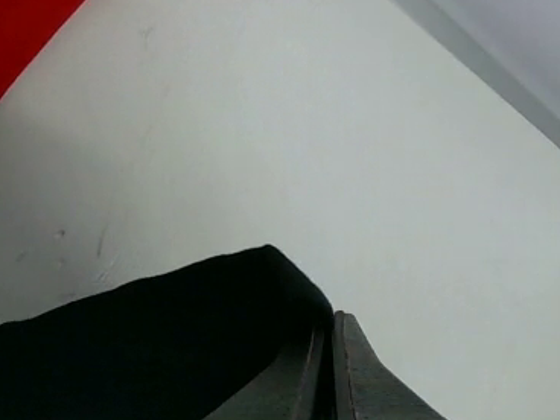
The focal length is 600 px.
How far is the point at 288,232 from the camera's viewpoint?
371 millimetres

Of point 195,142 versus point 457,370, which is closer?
point 195,142

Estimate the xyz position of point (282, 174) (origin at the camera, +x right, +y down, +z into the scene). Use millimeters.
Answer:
(2, -21, 368)

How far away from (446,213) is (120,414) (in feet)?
0.906

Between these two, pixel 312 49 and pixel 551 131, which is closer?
pixel 312 49

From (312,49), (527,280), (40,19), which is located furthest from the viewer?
(527,280)

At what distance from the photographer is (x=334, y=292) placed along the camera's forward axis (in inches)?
15.23

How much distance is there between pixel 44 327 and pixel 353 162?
0.210 meters

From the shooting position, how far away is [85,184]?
1.032ft

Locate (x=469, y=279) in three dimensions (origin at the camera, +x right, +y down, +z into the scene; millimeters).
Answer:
(146, 53, 447)

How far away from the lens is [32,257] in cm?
30.2

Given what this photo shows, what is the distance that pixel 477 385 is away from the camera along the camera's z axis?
450 mm

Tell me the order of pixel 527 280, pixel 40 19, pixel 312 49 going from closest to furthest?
pixel 40 19 < pixel 312 49 < pixel 527 280

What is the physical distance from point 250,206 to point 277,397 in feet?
0.887

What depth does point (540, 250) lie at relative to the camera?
487mm

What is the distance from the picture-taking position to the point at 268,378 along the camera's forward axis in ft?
0.325

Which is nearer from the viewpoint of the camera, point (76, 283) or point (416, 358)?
point (76, 283)

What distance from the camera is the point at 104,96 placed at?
1.047 feet

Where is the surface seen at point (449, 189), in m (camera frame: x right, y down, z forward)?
(0.126, -0.015, 0.437)

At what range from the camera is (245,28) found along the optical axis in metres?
0.358

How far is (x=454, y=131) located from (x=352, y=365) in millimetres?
365

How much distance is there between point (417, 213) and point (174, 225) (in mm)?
178

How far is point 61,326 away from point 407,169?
24.5 cm
